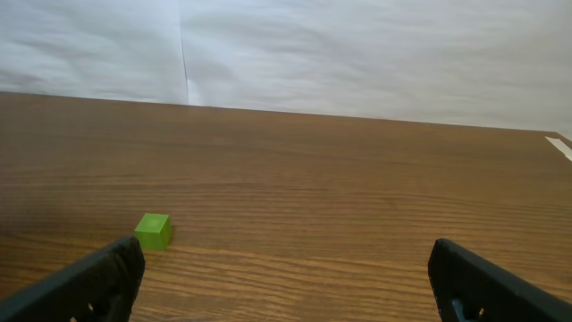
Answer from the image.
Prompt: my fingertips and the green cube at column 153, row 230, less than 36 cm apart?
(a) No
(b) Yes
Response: b

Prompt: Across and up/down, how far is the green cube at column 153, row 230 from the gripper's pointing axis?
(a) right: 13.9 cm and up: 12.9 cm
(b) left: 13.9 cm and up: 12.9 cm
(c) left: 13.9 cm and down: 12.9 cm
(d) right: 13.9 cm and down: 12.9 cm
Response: c

